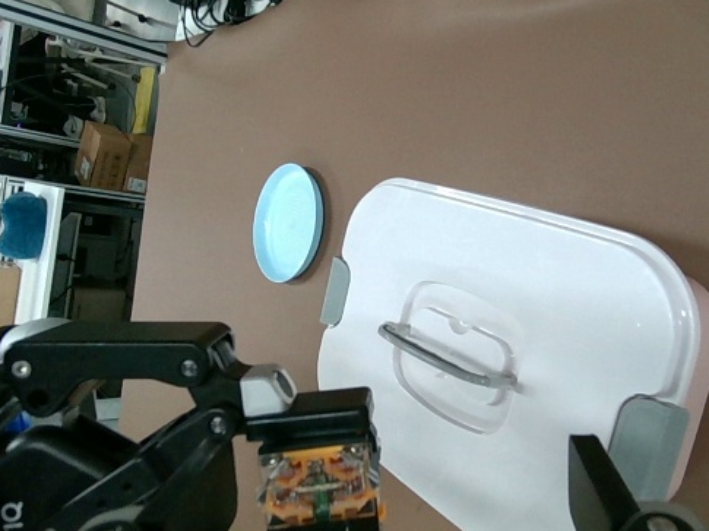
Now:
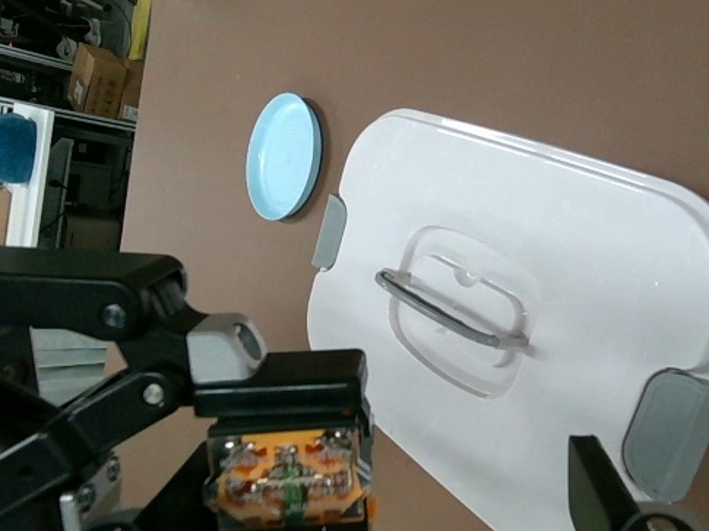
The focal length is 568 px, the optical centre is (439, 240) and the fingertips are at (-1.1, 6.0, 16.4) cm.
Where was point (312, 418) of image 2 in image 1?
[333, 437]
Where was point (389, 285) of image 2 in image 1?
[391, 337]
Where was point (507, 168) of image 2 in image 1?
[490, 228]
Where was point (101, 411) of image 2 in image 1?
[180, 440]
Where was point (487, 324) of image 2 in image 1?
[479, 366]
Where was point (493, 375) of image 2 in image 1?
[488, 412]
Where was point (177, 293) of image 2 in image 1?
[229, 350]
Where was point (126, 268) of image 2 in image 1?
[195, 333]
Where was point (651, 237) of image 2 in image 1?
[613, 282]
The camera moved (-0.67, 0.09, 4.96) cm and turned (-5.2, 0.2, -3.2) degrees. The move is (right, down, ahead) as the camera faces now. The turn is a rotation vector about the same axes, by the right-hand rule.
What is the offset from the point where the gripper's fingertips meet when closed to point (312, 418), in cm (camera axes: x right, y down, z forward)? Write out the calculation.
In image 1: (333, 437)
Lens distortion: small
Without the rotation = (333, 437) rotated by (5.2, -0.2, 3.2) degrees = (325, 375)
Disparity in y = 375 − 418 = -43 px
Pixels from centre = 375 − 240 = 135 px
Depth = (focal length × move down − pixels from centre × move ahead) / disparity = (568 × 0.09 − 135 × 4.96) / (-43) = (51.12 − 669.6) / (-43) = -618.48 / (-43) = 14.4 cm
Right of the camera = (x − centre x) × depth / focal length = (312 − 439) × 14.4 / 568 = -3.2 cm
Down from the camera = (y − centre y) × depth / focal length = (418 − 240) × 14.4 / 568 = 4.5 cm
Offset = (right, down, depth) − fingertips = (-3.2, 4.5, 14.4) − (-1.1, 6.0, 16.4) = (-2.1, -1.5, -2.0) cm
Would closing now pinch that exact spot? maybe
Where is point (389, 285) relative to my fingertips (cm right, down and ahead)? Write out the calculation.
In image 1: (391, 337)
Lens distortion: small
Without the rotation = (391, 337) rotated by (5.2, -0.2, 3.2) degrees = (386, 282)
Disparity in x = 386 − 389 = -3 px, too small to triangulate
Depth by eye ≈ 38.1 cm
Right of the camera = (x − centre x) × depth / focal length = (389 − 439) × 38.1 / 568 = -3.4 cm
Down from the camera = (y − centre y) × depth / focal length = (285 − 240) × 38.1 / 568 = 3.0 cm
Offset = (right, down, depth) − fingertips = (-3.4, 3.0, 38.1) − (-1.1, 6.0, 16.4) = (-2.3, -3.0, 21.7) cm
Would closing now pinch that exact spot? no
